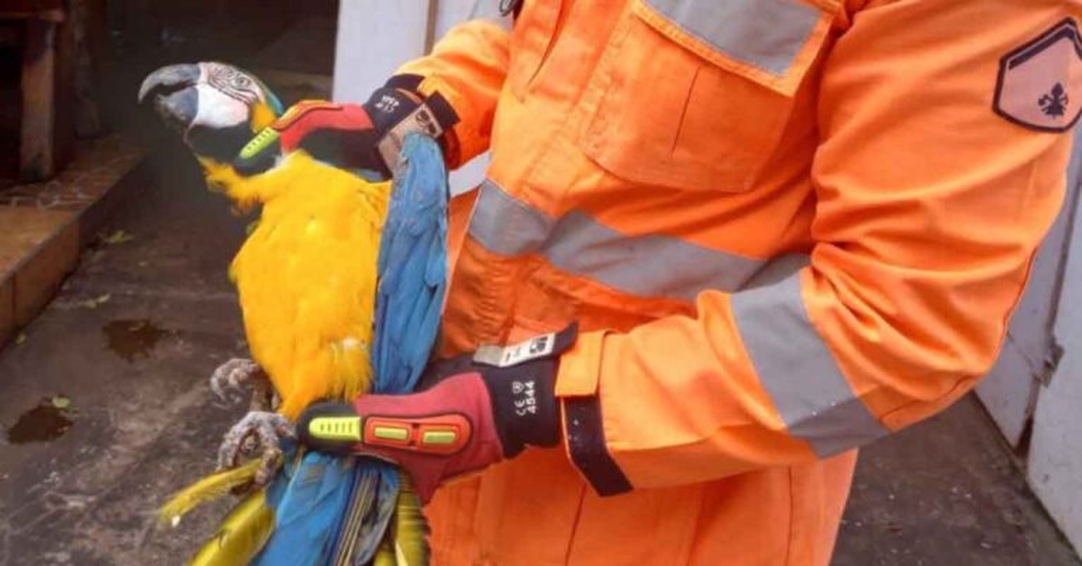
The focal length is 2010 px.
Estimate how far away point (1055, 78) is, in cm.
137.7
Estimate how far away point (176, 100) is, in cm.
172.4
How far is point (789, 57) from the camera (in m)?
1.437
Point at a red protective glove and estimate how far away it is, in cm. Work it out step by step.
Position in the image: (452, 413)
Opposite edges: (309, 447), (554, 387)
Size in pixels = sqrt((554 - 309)^2 + (447 - 387)^2) = 252 px
True size ≈ 19.0 cm
Depth = focal length * true size / size in pixels = 2010 * 19.0 / 252 = 151.5 cm
